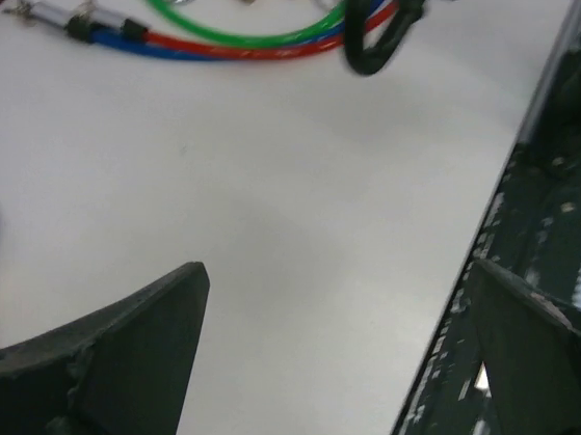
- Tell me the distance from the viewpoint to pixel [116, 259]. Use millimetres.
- 431 millimetres
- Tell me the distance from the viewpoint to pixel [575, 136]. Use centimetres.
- 48.6 centimetres
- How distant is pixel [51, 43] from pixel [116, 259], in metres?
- 0.258 metres
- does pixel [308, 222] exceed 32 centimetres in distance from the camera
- yes
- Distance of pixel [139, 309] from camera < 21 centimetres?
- yes
